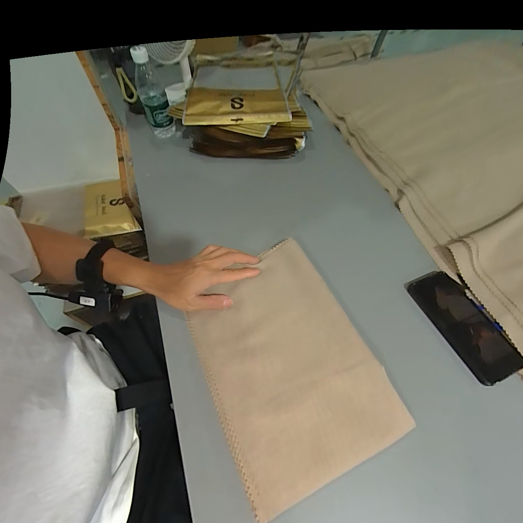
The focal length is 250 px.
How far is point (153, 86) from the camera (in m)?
0.549
